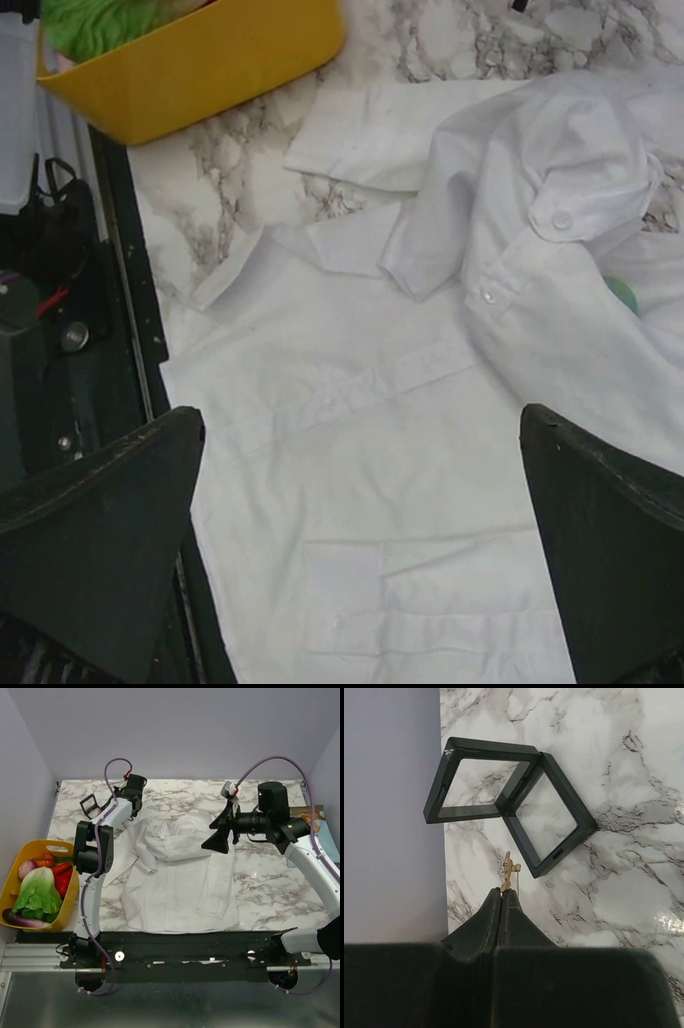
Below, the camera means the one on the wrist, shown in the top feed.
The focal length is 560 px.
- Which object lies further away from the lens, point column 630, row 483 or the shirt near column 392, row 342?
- The shirt near column 392, row 342.
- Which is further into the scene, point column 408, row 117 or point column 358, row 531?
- Point column 408, row 117.
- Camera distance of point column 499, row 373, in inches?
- 16.0 in.
